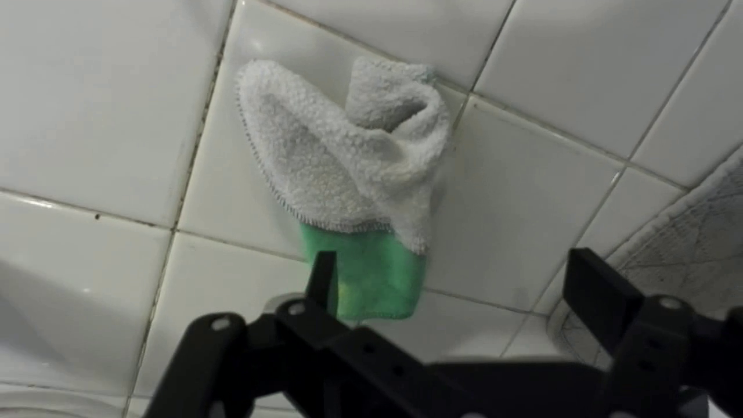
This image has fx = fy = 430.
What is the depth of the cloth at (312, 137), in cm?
18.8
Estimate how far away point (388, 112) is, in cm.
19.1
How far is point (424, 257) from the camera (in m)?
0.222
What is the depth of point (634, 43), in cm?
21.3
